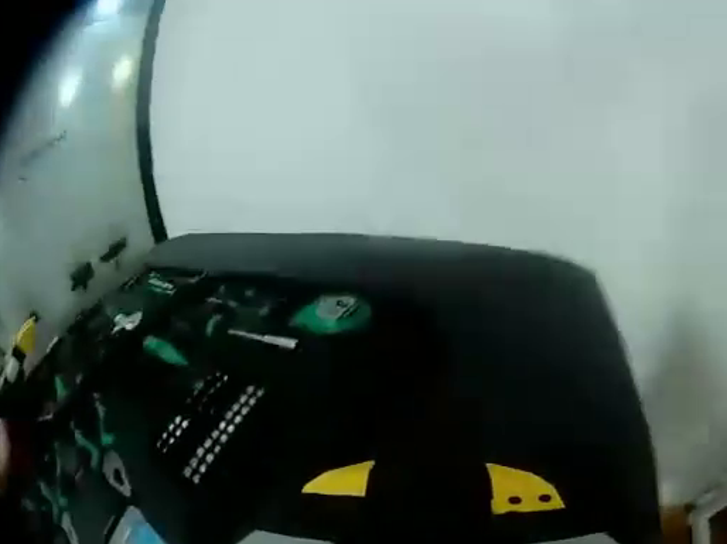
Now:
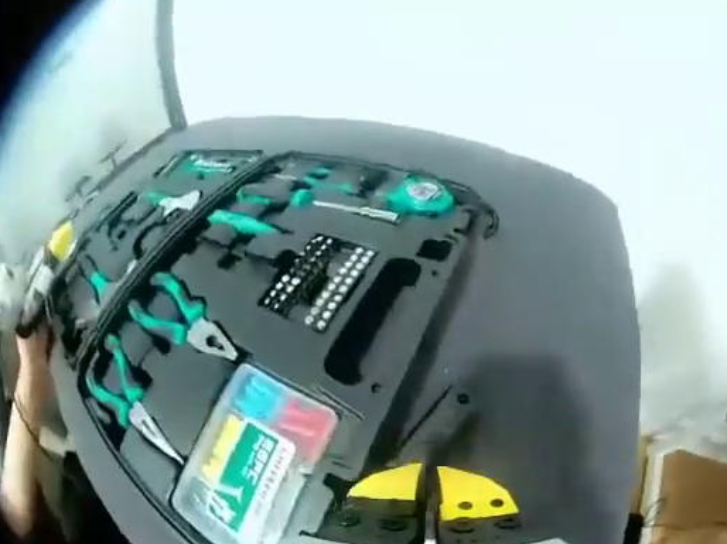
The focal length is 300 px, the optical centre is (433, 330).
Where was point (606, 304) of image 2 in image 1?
[593, 409]
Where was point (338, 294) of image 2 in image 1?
[218, 444]
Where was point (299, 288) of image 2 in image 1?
[185, 433]
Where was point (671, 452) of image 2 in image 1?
[716, 512]
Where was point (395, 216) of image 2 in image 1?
[294, 344]
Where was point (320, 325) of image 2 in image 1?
[195, 479]
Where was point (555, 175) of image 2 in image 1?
[518, 258]
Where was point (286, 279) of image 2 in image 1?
[178, 420]
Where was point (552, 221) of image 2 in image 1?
[512, 313]
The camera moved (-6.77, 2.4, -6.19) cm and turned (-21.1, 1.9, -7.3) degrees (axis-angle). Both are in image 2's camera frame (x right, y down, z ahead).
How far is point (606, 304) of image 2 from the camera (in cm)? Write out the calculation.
Same point in image 1: (593, 409)
Lens distortion: too large to triangulate
Depth by eye ≈ 26.3 cm
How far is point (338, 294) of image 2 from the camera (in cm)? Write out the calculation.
Same point in image 1: (218, 444)
Lens distortion: too large to triangulate
Depth by eye ≈ 20.0 cm
